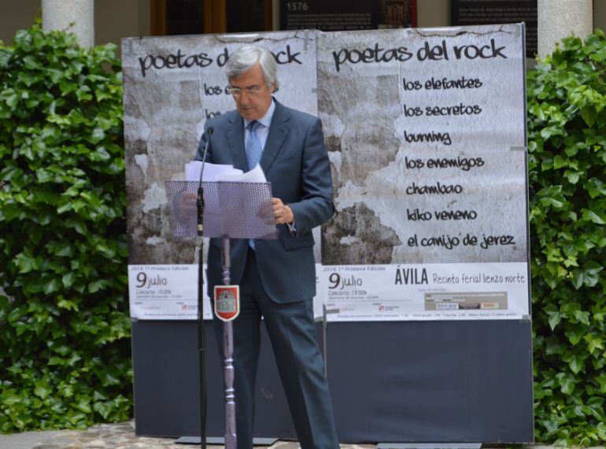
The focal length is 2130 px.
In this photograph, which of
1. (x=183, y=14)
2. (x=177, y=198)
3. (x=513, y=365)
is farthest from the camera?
(x=183, y=14)

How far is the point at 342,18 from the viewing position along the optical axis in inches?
799

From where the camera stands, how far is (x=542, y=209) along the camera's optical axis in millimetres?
10801

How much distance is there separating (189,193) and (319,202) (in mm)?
772

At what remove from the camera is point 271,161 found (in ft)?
29.1

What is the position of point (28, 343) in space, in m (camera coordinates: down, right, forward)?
(0.67, -1.54, 11.98)

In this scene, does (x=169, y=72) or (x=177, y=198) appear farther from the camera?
(x=169, y=72)

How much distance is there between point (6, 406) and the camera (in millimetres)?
11867

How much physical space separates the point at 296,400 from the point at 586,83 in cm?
281

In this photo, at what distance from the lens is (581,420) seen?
10916 millimetres

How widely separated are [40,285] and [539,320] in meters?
2.79

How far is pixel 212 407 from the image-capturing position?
1131cm

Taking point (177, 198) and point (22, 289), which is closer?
point (177, 198)

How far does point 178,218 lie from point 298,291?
0.81 metres

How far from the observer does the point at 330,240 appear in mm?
10974

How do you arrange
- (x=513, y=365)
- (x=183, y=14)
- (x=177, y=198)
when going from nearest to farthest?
(x=177, y=198)
(x=513, y=365)
(x=183, y=14)

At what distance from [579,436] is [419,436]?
2.66 ft

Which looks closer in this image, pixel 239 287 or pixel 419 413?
pixel 239 287

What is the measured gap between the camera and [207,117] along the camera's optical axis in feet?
36.4

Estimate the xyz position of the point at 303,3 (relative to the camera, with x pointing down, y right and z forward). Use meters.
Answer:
(-2.11, 0.00, 20.36)

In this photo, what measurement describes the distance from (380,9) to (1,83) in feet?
28.5

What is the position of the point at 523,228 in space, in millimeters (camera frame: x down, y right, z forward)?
(18, 1101, 10628)

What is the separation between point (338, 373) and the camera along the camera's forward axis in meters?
11.0
